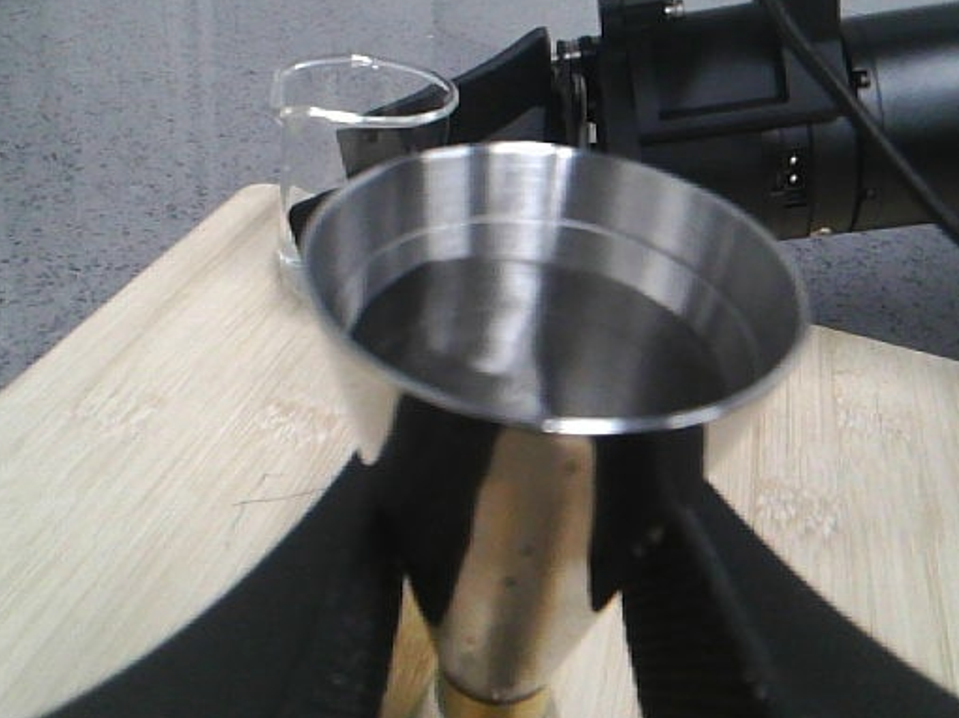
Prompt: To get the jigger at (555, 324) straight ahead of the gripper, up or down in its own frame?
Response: Up.

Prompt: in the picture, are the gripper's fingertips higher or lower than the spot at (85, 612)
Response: Higher.

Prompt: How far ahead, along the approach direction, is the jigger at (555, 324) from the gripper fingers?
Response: 6 mm.

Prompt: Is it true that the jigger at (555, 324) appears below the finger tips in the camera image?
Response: No.

